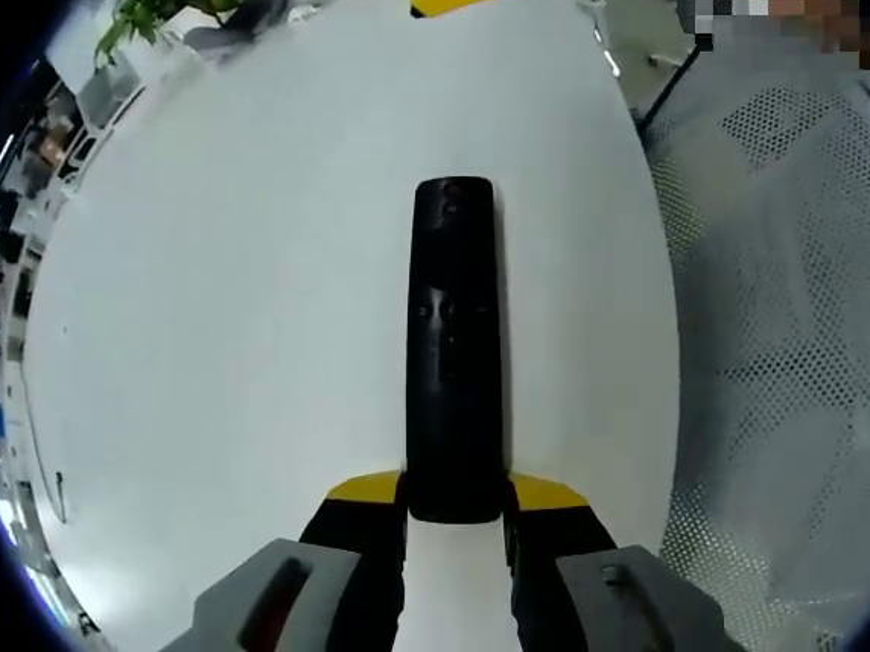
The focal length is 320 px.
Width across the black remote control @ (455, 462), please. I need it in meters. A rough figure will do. 0.03 m
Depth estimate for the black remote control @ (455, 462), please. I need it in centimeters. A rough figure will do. 10 cm
